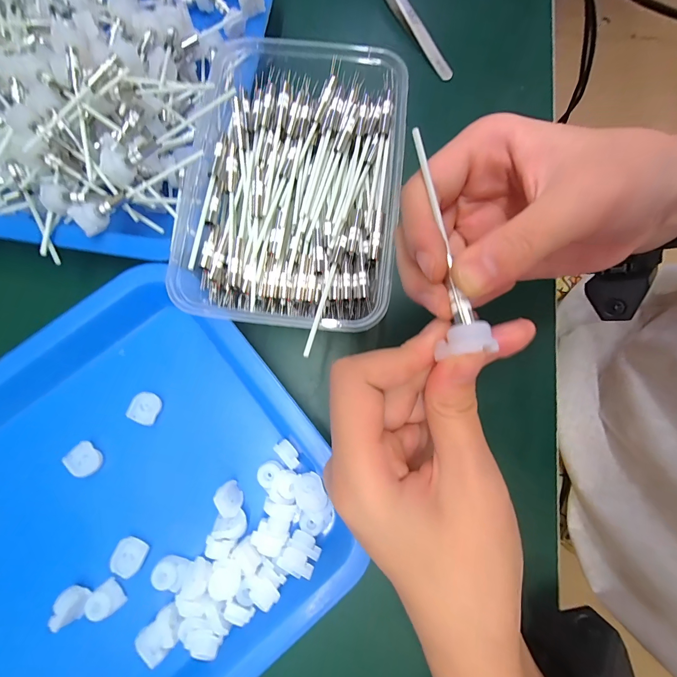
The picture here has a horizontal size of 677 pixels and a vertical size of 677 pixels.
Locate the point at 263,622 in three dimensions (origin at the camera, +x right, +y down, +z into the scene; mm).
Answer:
(-40, 152, 177)

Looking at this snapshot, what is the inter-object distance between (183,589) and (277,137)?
10.53 inches

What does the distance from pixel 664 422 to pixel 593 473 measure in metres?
0.088

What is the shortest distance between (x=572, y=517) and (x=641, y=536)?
0.071m

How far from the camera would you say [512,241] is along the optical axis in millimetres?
109

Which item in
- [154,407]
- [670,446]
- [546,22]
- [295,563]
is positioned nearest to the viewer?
[295,563]

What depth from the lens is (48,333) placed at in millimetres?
198

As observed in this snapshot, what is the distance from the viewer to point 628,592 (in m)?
0.273

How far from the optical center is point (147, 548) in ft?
0.641

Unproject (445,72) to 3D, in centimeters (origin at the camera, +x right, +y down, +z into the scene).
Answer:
(8.5, -21.2, 26.2)

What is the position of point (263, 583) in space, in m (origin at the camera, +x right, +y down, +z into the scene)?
(-0.041, 0.134, 0.180)

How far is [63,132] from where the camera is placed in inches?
7.73

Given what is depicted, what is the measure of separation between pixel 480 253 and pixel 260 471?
0.562 ft

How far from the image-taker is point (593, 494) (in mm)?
306

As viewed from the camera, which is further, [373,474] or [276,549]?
[276,549]

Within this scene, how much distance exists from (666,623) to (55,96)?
1.775ft

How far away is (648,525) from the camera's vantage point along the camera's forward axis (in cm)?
26.1

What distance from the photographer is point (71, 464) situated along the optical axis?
200mm

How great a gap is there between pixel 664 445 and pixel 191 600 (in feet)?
1.136

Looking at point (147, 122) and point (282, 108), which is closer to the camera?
point (282, 108)

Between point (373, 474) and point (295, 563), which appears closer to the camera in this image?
point (373, 474)

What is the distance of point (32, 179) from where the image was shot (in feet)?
0.683

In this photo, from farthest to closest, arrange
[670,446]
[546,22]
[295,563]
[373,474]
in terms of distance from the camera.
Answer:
[546,22]
[670,446]
[295,563]
[373,474]
